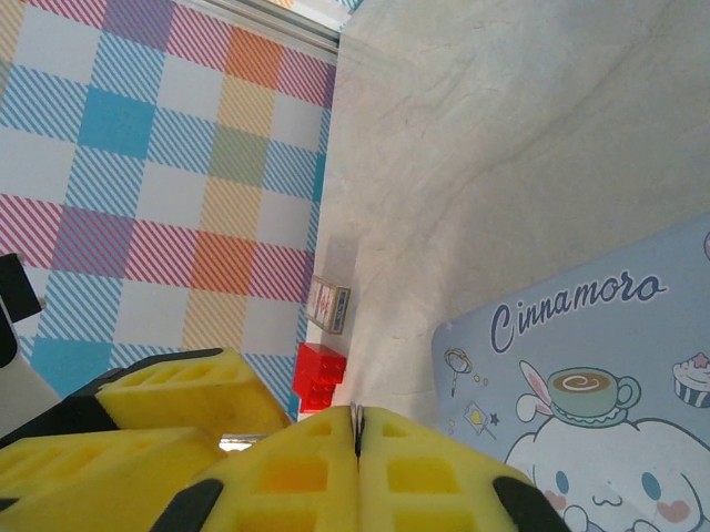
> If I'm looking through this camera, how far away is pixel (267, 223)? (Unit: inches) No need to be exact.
Around 28 in.
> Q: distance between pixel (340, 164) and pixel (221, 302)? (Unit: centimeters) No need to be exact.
Around 27 cm.
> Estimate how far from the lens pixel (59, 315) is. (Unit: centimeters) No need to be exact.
Around 56 cm.
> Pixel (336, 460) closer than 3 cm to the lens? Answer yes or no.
No.
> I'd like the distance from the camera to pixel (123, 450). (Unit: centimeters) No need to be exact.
Around 9 cm.
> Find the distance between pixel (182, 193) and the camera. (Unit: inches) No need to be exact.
Around 25 in.
